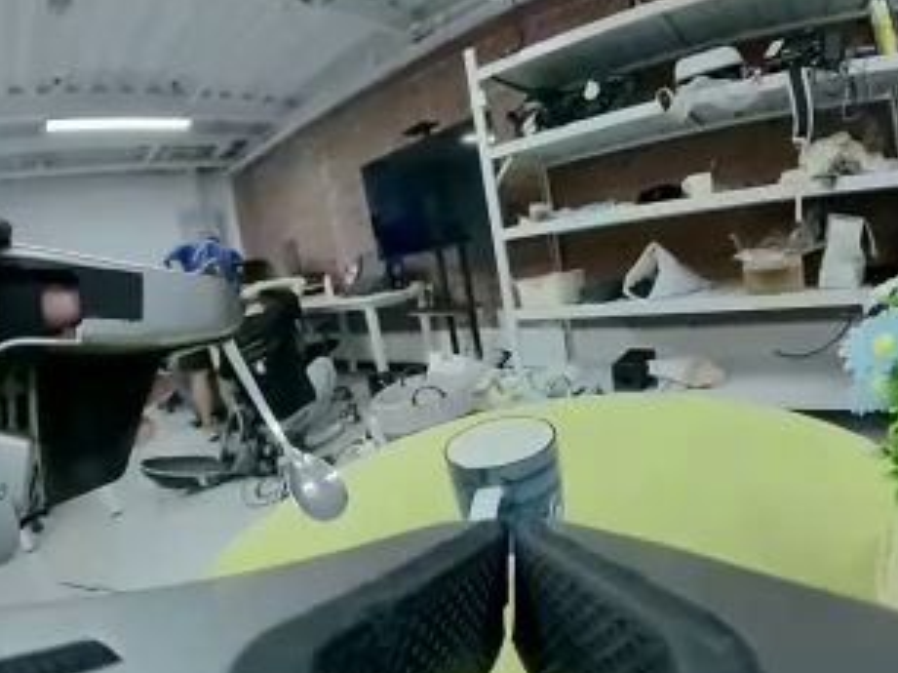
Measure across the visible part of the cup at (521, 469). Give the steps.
Real span ~ 7.6 cm
Opposite edges: (454, 483), (560, 462)
Span in the image = sqrt((560 - 454)**2 + (483 - 462)**2) = 108 px
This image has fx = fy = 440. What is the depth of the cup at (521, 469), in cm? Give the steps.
Distance = focal length * real span / span in the image = 440 * 7.6 / 108 = 31.0 cm
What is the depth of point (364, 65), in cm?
390.8
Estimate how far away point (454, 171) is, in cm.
299.3
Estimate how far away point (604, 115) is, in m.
1.980
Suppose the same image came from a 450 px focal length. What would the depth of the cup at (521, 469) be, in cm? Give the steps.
Distance = focal length * real span / span in the image = 450 * 7.6 / 108 = 31.7 cm
